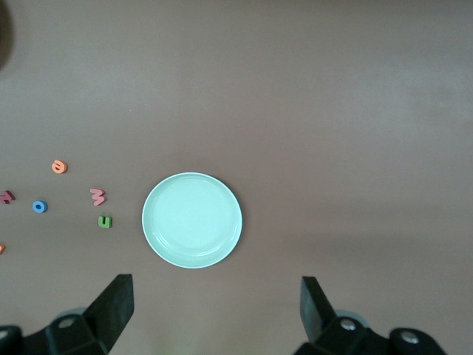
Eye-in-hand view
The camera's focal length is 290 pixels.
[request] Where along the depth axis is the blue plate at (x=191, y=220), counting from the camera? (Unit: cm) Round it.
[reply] 59
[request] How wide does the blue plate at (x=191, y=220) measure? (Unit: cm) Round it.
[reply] 20
